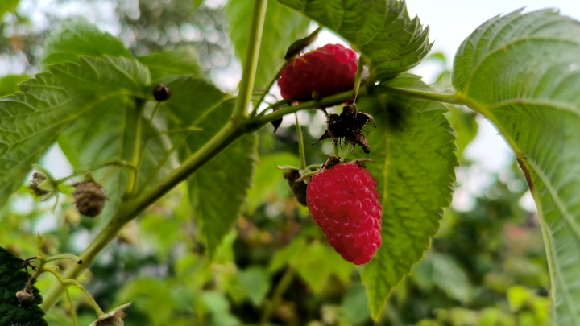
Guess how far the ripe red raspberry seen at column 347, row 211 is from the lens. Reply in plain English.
From where the picture was taken, the ripe red raspberry seen at column 347, row 211 is about 18.2 centimetres away.
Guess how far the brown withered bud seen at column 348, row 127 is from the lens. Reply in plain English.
From where the picture was taken, the brown withered bud seen at column 348, row 127 is about 17.5 centimetres away.
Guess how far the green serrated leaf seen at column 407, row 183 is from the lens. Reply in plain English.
From where the picture was taken, the green serrated leaf seen at column 407, row 183 is about 19.3 centimetres away.
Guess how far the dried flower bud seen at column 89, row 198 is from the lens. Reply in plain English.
From where the picture was taken, the dried flower bud seen at column 89, row 198 is about 19.3 centimetres away.
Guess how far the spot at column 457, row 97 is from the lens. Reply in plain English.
From where the picture was taken, the spot at column 457, row 97 is about 18.0 centimetres away.
